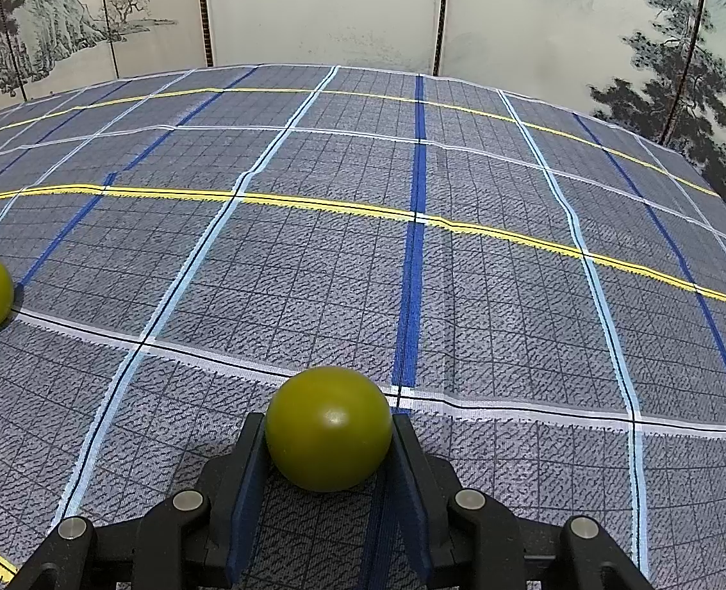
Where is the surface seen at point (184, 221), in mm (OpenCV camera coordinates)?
(-99, -43, 202)

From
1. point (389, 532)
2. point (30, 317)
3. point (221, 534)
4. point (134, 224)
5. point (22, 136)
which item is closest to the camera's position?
point (221, 534)

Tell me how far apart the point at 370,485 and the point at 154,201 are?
206mm

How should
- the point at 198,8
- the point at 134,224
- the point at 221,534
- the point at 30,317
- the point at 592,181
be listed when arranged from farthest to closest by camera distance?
the point at 198,8, the point at 592,181, the point at 134,224, the point at 30,317, the point at 221,534

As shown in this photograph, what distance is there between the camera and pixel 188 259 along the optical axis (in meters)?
0.181

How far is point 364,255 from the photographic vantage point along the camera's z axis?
0.189 metres

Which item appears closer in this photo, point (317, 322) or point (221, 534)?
point (221, 534)

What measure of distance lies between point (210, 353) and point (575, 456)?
0.146m

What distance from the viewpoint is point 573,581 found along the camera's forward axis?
0.165ft

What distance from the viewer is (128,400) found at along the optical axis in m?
0.126

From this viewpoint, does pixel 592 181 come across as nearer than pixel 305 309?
No

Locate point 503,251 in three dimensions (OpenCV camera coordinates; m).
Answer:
(0.075, -0.024, 0.200)

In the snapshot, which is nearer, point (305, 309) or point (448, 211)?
point (305, 309)

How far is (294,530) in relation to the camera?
0.333 ft

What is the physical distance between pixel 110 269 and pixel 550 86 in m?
0.805

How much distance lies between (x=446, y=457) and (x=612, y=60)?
0.813 metres

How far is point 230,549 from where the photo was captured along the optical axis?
6.1cm

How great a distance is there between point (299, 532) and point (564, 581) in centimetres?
7.7

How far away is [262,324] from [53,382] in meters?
0.097

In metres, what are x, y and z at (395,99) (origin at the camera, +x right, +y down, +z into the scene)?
(0.036, -0.197, 0.363)

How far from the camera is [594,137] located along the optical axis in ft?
1.229

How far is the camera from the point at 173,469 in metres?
0.110

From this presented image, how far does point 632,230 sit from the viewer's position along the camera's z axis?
9.45 inches
